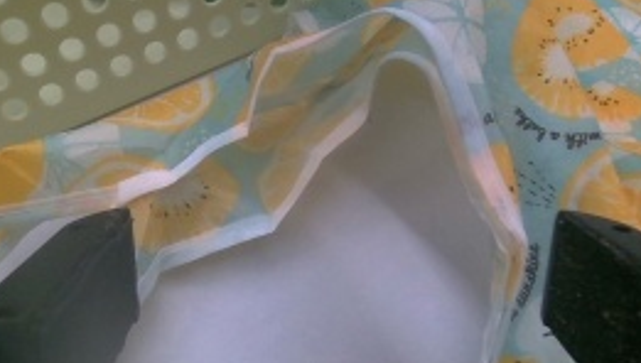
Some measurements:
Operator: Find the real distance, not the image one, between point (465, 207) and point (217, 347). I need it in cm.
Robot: 9.6
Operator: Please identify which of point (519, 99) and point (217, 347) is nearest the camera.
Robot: point (217, 347)
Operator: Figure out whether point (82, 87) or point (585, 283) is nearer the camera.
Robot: point (585, 283)
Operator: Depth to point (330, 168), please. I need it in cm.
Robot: 20.2
